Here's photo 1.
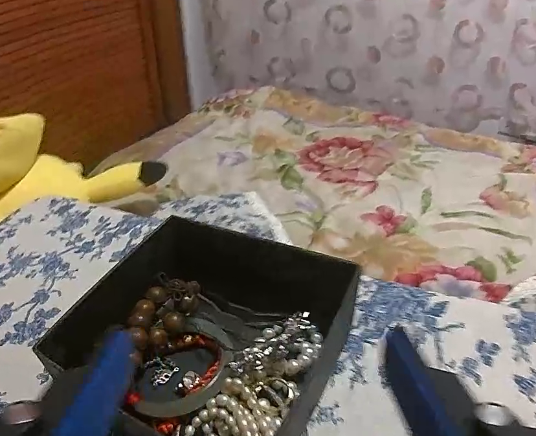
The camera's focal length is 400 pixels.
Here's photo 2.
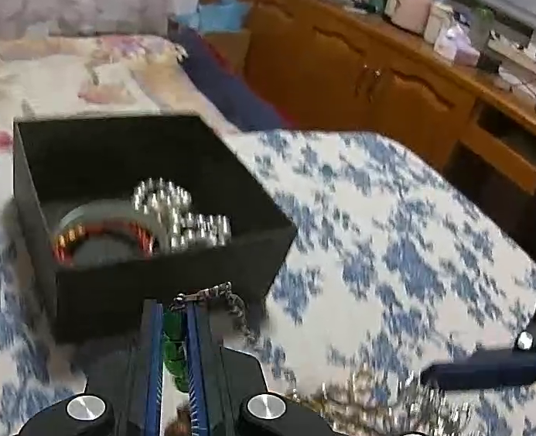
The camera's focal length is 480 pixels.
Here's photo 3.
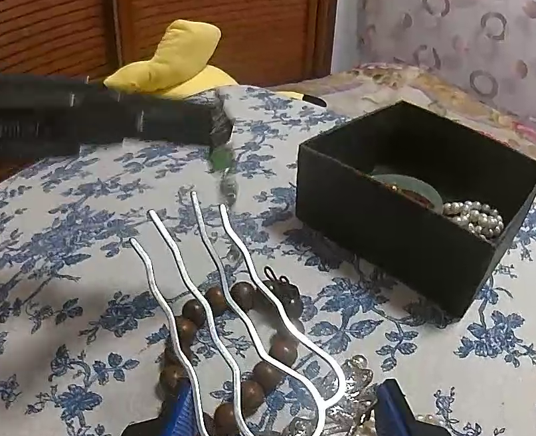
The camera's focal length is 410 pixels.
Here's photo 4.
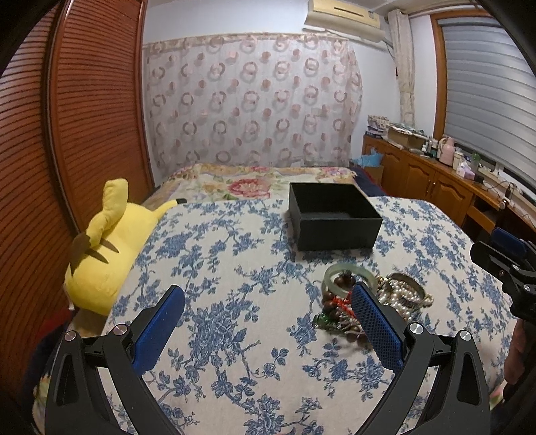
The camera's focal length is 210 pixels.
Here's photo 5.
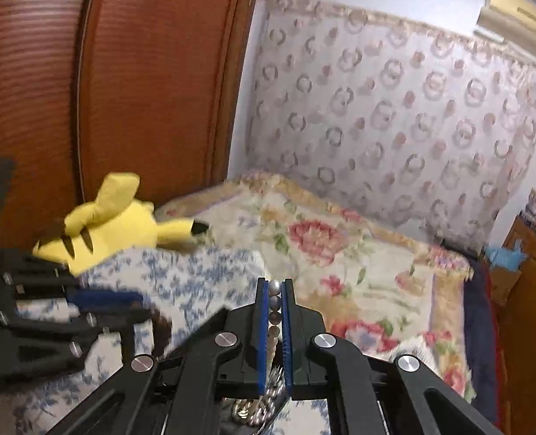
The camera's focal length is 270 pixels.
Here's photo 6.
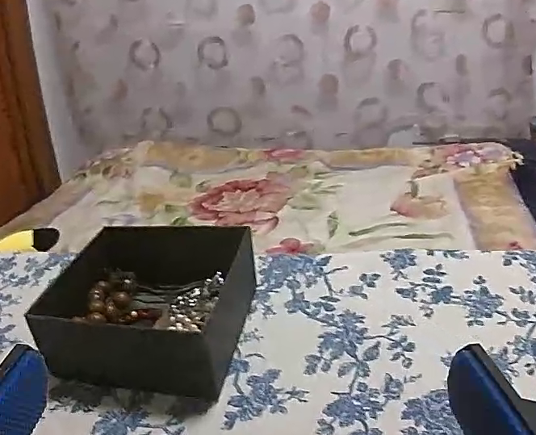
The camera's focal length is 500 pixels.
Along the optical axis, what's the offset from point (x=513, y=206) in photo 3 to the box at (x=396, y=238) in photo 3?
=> -1.8 in
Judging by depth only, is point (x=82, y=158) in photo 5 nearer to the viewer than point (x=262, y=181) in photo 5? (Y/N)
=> Y
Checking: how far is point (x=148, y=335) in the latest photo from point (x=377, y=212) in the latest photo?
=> 36.8 in
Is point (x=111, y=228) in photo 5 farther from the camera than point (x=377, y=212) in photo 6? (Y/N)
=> N
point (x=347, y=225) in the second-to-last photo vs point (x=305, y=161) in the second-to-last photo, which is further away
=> point (x=305, y=161) in the second-to-last photo
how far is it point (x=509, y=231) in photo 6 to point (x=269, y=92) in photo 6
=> 56.0 in
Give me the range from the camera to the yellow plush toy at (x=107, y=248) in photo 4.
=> 16.9 in
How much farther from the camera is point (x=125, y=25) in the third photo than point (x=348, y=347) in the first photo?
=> 23.6 in
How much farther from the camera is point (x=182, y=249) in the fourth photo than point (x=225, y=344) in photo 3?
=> 4.2 in
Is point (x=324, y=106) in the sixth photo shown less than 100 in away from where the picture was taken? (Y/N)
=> Y
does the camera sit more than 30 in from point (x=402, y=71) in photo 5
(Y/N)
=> Y
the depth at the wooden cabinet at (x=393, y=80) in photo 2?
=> 59.2 in
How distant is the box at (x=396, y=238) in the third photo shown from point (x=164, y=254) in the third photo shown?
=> 5.5 in
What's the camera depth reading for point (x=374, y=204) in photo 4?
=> 16.8 in
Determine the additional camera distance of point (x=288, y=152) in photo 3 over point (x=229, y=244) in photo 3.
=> 3.9 in
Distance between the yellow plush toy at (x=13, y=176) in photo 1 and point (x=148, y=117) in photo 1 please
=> 30.1 in
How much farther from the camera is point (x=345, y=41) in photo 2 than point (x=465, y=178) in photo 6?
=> 14.8 in
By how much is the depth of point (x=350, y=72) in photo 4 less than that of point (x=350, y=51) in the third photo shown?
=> 26.3 in
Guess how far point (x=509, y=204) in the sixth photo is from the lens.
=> 43.3 in
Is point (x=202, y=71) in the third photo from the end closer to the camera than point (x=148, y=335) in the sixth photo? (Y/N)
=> N
